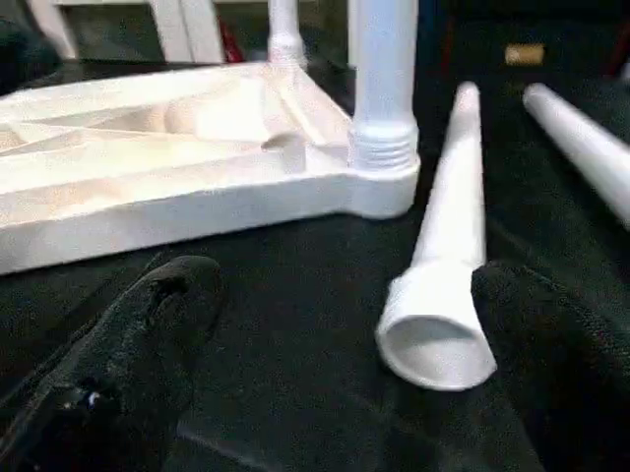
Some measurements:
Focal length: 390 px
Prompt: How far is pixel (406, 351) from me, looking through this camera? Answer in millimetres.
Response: Roughly 182 millimetres.

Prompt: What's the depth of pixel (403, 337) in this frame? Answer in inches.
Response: Roughly 7.2 inches.

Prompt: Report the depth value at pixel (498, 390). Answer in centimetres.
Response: Roughly 17.2 centimetres.

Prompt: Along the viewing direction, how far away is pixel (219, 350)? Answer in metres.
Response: Roughly 0.202 metres.

